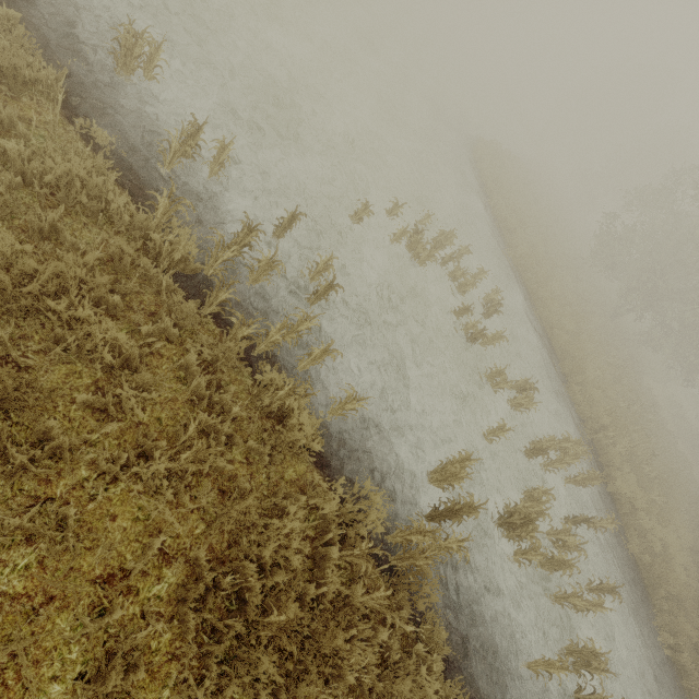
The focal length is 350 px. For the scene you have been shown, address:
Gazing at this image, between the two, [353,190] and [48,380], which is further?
[353,190]

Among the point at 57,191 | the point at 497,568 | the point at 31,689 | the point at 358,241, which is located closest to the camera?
the point at 31,689

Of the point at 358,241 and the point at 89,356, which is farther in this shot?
the point at 358,241

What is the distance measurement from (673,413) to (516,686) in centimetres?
3016

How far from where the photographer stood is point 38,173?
11.7 ft

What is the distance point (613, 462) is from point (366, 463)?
1069cm

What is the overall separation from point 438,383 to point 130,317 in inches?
230

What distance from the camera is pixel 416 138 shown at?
47.9 ft

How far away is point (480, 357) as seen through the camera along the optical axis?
9.51 m

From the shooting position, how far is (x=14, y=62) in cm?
365

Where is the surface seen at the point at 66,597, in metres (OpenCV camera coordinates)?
(-2.08, 1.82, 2.57)

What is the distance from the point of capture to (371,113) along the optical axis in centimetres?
1258

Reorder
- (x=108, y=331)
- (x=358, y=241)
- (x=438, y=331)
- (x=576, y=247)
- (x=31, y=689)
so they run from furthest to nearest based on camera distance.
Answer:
(x=576, y=247) → (x=438, y=331) → (x=358, y=241) → (x=108, y=331) → (x=31, y=689)

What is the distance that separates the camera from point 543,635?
6.14 meters

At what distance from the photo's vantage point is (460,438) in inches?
283

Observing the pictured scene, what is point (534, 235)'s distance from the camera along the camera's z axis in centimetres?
1947

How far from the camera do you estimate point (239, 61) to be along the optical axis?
26.3 ft

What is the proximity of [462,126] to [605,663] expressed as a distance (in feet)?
81.8

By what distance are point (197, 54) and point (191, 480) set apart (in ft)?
26.7

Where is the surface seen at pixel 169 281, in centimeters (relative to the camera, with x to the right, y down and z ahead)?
(-202, -77, 394)

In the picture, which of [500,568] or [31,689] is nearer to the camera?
[31,689]

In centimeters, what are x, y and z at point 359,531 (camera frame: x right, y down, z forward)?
(11, 196, 377)

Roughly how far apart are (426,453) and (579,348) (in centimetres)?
1138
